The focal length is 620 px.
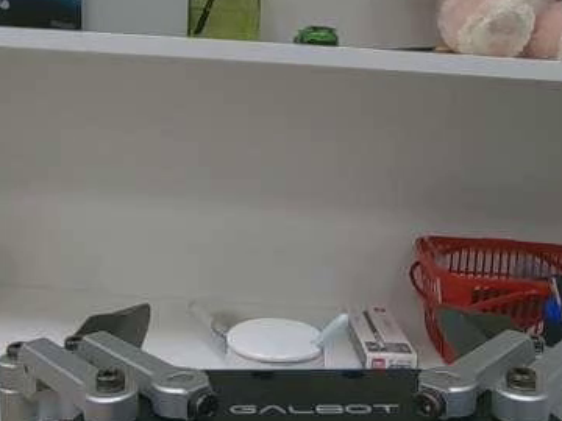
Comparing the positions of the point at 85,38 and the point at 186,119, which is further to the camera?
the point at 186,119

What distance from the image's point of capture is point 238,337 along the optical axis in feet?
1.664

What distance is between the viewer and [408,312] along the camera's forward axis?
0.818 m

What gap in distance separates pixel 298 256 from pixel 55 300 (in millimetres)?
320

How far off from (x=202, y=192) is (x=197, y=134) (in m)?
0.075

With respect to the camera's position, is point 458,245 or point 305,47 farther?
point 458,245

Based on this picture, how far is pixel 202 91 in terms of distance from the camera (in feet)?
2.529

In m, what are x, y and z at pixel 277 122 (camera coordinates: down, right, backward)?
(-0.112, -0.005, -0.779)

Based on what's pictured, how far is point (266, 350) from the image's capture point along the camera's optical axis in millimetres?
485

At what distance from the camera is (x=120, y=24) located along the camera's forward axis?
0.722 meters

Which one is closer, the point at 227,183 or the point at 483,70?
the point at 483,70

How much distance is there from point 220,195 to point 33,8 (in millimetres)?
315

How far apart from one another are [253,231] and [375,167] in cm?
17.7

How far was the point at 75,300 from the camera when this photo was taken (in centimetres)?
79.8

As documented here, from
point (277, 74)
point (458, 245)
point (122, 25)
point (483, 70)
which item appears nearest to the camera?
point (483, 70)

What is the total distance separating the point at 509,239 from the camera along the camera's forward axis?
2.660 ft

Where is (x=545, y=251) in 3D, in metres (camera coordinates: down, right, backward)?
(0.053, 0.340, -0.805)

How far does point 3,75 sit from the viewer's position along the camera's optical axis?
2.523 ft

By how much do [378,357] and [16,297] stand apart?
46.7cm

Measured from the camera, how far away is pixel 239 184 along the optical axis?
0.796 meters

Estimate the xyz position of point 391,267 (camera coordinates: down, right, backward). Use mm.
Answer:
(74, 143, -817)

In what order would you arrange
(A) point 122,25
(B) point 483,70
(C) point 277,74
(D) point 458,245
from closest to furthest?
(B) point 483,70
(C) point 277,74
(A) point 122,25
(D) point 458,245

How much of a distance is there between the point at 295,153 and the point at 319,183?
49mm
